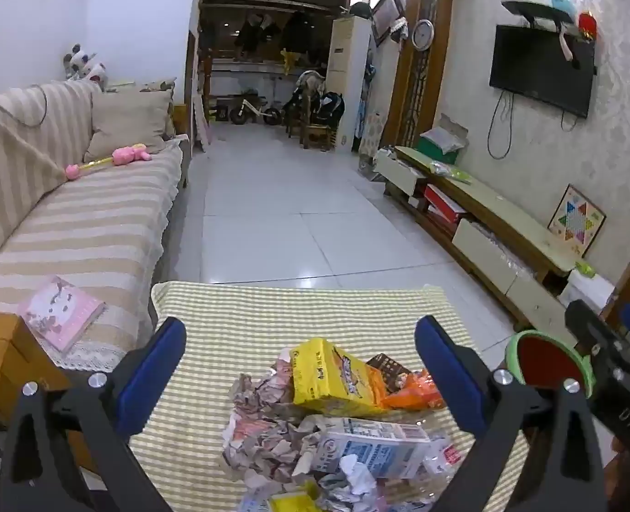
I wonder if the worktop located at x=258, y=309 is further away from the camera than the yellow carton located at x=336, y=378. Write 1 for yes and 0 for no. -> 1
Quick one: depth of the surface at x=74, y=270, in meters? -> 0.482 meters
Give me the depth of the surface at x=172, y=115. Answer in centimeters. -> 144.3 centimeters
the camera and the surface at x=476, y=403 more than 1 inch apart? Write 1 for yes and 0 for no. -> 1
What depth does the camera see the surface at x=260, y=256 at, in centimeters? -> 132.1 centimeters
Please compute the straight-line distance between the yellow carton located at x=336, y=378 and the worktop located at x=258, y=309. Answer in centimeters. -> 25.1 centimeters
